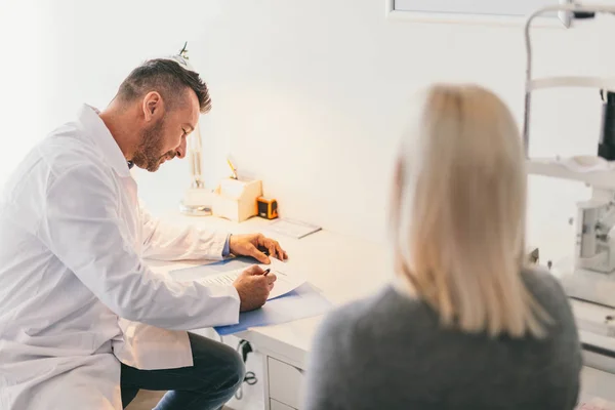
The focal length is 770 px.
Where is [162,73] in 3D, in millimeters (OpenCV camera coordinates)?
(-352, -320, 1878)

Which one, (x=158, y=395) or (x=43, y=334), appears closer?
(x=43, y=334)

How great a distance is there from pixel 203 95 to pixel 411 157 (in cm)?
106

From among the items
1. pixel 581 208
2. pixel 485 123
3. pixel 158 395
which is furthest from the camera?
pixel 158 395

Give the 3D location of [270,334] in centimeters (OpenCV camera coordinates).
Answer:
(-8, 29, 172)

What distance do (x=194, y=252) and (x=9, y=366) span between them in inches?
23.5

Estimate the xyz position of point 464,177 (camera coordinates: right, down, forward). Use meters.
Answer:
(0.20, -0.03, 0.99)

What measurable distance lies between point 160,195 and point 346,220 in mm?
898

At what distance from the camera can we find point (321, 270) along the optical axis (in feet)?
6.82

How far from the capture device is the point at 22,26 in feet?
10.2

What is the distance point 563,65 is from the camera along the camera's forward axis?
183cm

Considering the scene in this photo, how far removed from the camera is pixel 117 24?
282 cm

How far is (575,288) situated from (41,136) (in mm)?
2422

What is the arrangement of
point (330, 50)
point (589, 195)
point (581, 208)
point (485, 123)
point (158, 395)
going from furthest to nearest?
point (158, 395), point (330, 50), point (589, 195), point (581, 208), point (485, 123)

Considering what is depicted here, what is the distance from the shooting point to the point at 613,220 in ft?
5.15

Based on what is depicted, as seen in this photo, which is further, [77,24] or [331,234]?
[77,24]

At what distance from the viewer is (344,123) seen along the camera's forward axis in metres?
2.28

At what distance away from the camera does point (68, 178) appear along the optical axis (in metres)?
1.68

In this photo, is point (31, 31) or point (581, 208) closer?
point (581, 208)

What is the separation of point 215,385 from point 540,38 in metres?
1.21

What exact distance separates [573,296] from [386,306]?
0.71m

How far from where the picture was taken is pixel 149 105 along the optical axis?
6.07 feet

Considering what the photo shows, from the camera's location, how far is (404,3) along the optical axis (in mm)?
2045
